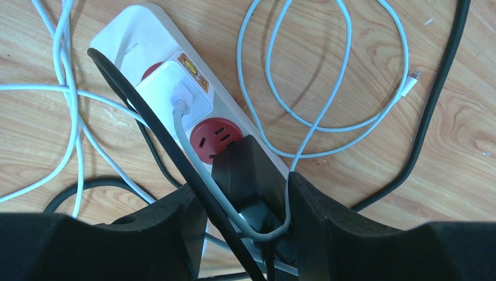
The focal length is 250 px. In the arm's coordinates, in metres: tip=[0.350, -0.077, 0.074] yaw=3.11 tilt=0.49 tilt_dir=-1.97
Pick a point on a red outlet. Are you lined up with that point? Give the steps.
Red outlet: pixel (216, 132)
Spot straight below the gripper: (251, 174)
Offset right in the picture: about -0.019 m
Offset up in the picture: about 0.017 m
Picture right, in the arm's axes = (cos(yaw), sin(yaw)) = (cos(3.11), sin(3.11)) = (-1.000, 0.032)
Picture up, in the arm's axes = (-sin(yaw), cos(yaw)) = (-0.032, -1.000)
Move = offset right * picture right + offset up * picture up = -0.019 * (-1.000, 0.032) + 0.017 * (-0.032, -1.000) = (0.018, -0.018) m
Target = tip + move = (0.350, -0.077) + (0.018, -0.018) = (0.368, -0.095) m
Distance to move = sqrt(0.018^2 + (-0.018)^2) = 0.025 m
Lined up (within 0.02 m)? 0.025 >= 0.02, so no
